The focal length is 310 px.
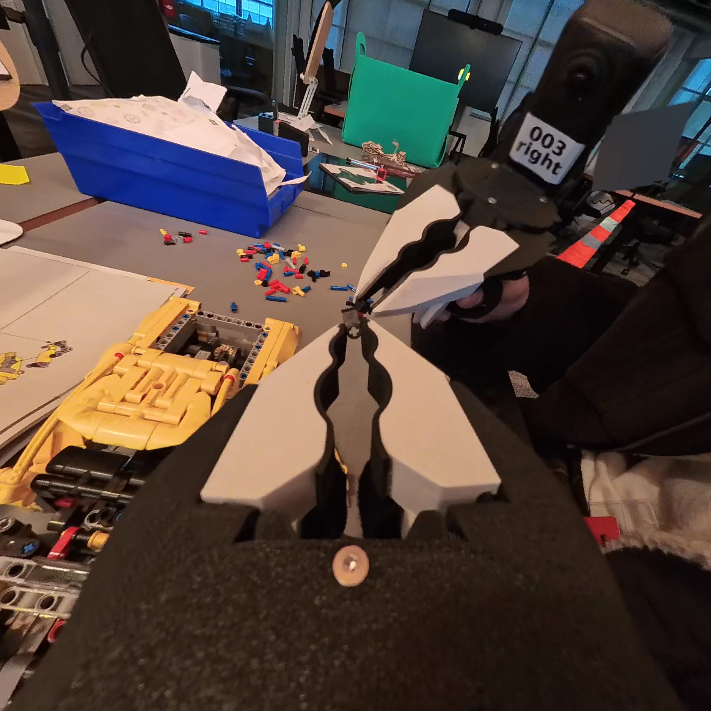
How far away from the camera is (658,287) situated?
8.99 inches

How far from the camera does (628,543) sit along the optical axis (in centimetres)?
21.6

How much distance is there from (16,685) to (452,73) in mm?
6638

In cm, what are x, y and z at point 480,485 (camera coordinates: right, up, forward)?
(2.7, -2.8, 6.6)

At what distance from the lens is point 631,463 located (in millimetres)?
285

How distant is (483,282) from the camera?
165 millimetres

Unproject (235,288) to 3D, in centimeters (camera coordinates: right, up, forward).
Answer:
(-14.3, 8.0, 36.5)

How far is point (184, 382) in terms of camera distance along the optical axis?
17.8cm

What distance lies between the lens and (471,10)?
186.31 inches

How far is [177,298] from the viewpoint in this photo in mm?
257

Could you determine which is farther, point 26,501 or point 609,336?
point 609,336

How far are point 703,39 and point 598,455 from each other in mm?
7855

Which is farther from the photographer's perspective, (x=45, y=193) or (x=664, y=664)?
(x=45, y=193)

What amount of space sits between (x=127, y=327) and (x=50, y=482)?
172 millimetres

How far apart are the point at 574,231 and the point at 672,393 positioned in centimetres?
474.2

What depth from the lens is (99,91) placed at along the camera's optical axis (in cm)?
351.3

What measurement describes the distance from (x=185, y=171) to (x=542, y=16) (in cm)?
736.8

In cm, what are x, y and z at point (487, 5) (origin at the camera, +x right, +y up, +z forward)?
(205.1, 541.5, 467.5)

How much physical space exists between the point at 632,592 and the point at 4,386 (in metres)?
0.44

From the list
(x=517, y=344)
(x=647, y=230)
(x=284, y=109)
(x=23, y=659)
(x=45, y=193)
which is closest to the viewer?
(x=23, y=659)

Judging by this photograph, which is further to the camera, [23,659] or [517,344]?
[517,344]

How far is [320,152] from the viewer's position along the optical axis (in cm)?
99.6

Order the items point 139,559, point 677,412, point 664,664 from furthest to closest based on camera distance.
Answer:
1. point 677,412
2. point 664,664
3. point 139,559
